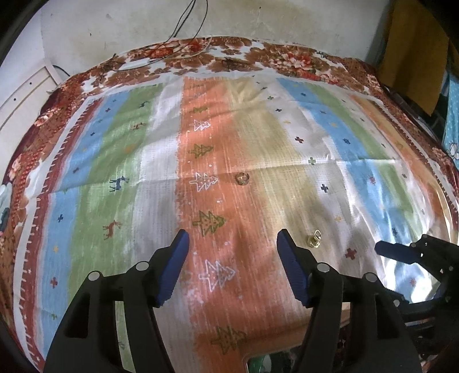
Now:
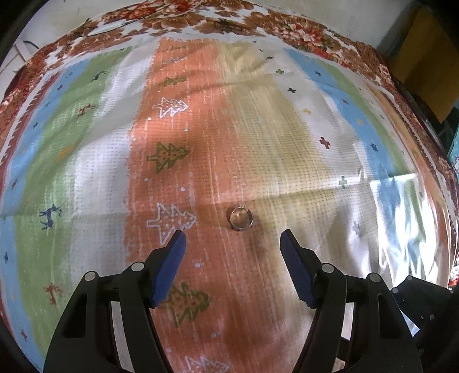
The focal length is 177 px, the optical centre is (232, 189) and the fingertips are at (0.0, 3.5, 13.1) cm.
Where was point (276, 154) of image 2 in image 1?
[263, 147]
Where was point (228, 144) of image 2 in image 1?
[235, 143]
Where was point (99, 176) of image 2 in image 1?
[158, 160]
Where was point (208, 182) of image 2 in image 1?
[224, 161]
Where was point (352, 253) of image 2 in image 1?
[323, 203]
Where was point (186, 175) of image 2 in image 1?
[212, 158]
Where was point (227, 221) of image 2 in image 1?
[235, 180]
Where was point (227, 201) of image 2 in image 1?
[235, 171]
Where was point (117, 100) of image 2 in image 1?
[162, 121]
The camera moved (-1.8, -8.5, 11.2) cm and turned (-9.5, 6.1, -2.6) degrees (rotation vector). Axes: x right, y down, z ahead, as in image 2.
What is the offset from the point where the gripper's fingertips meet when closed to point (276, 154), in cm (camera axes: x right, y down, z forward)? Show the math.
In image 1: (263, 147)
Lens distortion: small
Without the rotation = (263, 147) rotated by (9.5, -6.1, 2.6) degrees = (248, 116)
Parallax in y = 116 − 154 = -38 px
Pixels from centre = 116 − 189 = -73 px
Depth = (focal length × move down − pixels from centre × move ahead) / parallax = (177 × (-8.5) − (-73) × 11.2) / (-38) = (-1504.5 − (-817.6)) / (-38) = -686.9 / (-38) = 18.1 cm
Right of the camera ≈ 4.7 cm
Down from the camera ≈ -3.7 cm
Offset = (right, down, depth) − fingertips = (4.7, -3.7, 18.1) − (0.0, 3.5, 13.1) = (4.7, -7.2, 5.0) cm
If I closed now, would that point be between the fingertips? no
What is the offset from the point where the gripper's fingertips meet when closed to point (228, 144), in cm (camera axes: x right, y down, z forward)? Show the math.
In image 1: (235, 143)
Lens distortion: small
Without the rotation = (235, 143) rotated by (9.5, -6.1, 2.6) degrees = (219, 109)
Parallax in y = 109 − 144 = -35 px
Pixels from centre = 109 − 189 = -80 px
Depth = (focal length × move down − pixels from centre × move ahead) / parallax = (177 × (-8.5) − (-80) × 11.2) / (-35) = (-1504.5 − (-896)) / (-35) = -608.5 / (-35) = 17.4 cm
Right of the camera = (x − centre x) × depth / focal length = (228 − 232) × 17.4 / 177 = -0.4 cm
Down from the camera = (y − centre y) × depth / focal length = (144 − 189) × 17.4 / 177 = -4.4 cm
Offset = (right, down, depth) − fingertips = (-0.4, -4.4, 17.4) − (0.0, 3.5, 13.1) = (-0.4, -7.9, 4.3) cm
If I closed now, would that point be between the fingertips? no
